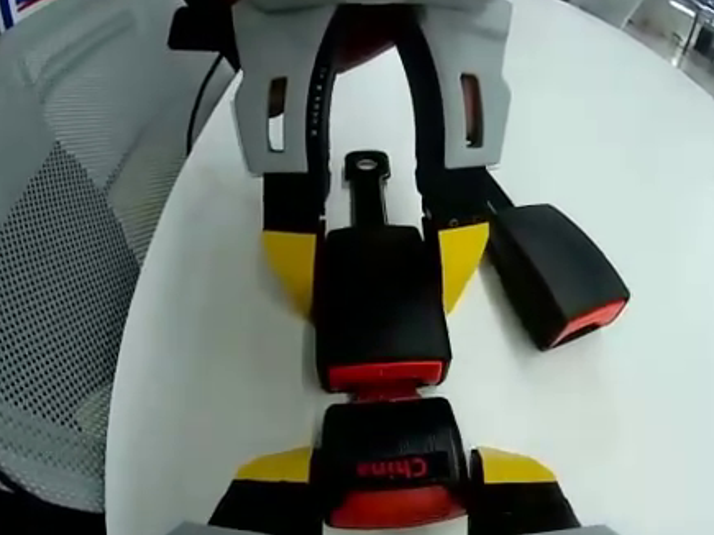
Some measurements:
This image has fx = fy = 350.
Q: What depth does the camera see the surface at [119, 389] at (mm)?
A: 137 mm
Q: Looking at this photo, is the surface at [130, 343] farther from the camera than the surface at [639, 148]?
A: No
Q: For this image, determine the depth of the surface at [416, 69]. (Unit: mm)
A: 112 mm
